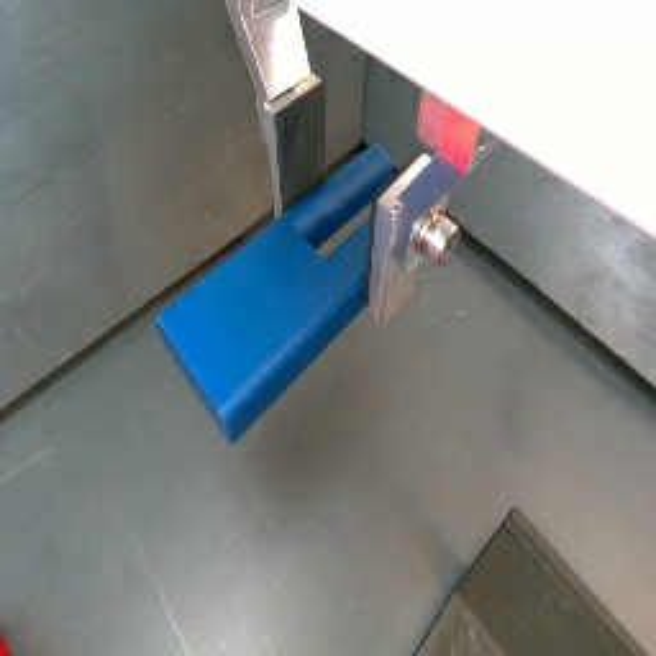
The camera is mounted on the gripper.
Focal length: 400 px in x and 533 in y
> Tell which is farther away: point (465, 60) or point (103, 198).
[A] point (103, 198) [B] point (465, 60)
A
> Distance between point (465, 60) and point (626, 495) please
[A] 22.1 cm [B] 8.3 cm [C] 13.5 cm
A
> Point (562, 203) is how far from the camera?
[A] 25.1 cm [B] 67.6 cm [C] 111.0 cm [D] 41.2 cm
A
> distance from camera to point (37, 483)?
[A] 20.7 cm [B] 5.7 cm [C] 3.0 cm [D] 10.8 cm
A
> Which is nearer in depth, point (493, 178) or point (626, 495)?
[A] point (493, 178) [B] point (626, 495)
B
